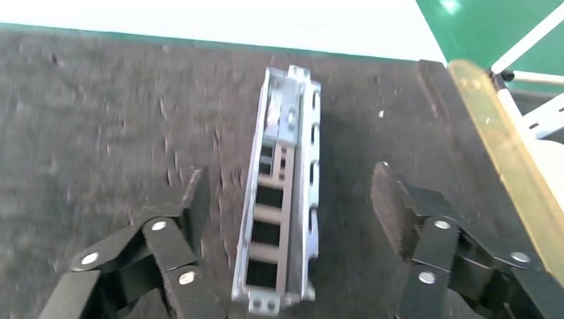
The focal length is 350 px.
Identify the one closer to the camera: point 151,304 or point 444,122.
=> point 151,304
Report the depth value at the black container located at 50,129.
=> 16.9 cm
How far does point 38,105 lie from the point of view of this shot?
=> 17.3 cm
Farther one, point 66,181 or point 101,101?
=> point 101,101
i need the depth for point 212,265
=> 16.3 cm
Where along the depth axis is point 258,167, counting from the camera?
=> 18.2 cm
